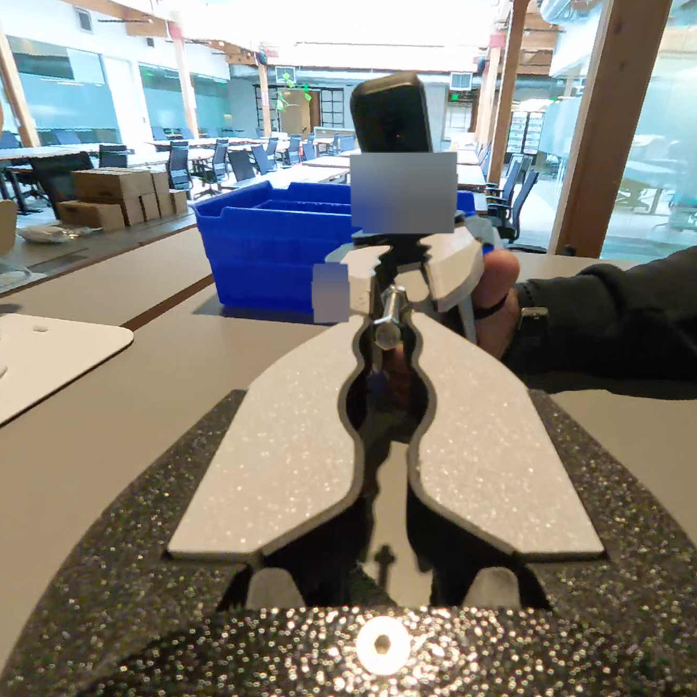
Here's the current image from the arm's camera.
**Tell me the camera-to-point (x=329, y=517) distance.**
6.9 cm

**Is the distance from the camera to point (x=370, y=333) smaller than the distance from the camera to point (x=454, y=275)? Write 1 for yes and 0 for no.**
1

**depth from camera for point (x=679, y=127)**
328.2 cm

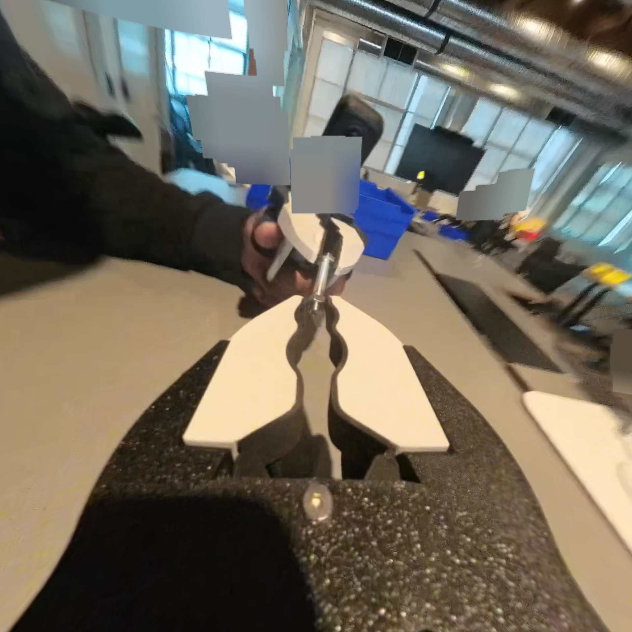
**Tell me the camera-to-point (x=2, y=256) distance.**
24.7 cm

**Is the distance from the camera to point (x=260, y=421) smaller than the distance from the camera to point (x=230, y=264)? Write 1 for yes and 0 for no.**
1

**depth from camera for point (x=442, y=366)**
29.9 cm

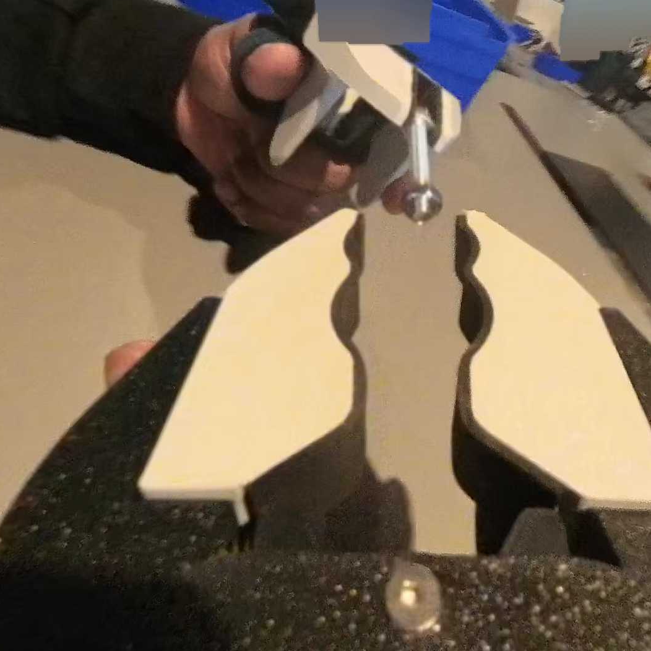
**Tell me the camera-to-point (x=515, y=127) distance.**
54.2 cm

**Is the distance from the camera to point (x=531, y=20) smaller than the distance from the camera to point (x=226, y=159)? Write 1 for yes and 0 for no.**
0

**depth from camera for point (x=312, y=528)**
17.3 cm

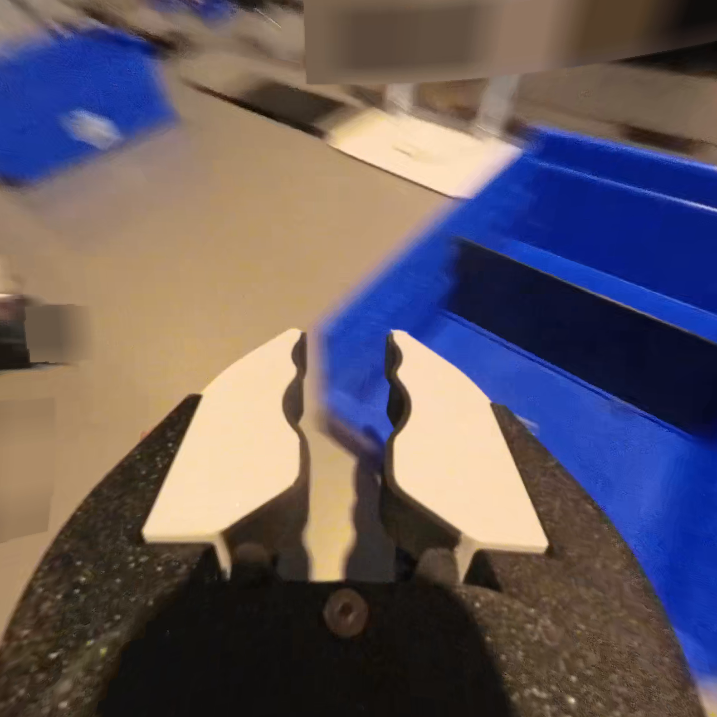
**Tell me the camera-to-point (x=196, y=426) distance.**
8.0 cm

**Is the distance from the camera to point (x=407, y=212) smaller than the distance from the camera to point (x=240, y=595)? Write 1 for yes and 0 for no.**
0

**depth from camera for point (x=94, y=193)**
49.1 cm

